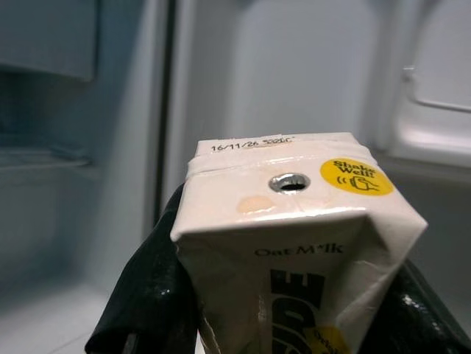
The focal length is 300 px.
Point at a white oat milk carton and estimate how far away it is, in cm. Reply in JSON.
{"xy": [295, 232], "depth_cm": 5.4}
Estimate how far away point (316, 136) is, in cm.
7.9
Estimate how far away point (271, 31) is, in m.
0.246
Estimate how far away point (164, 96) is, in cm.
29.9
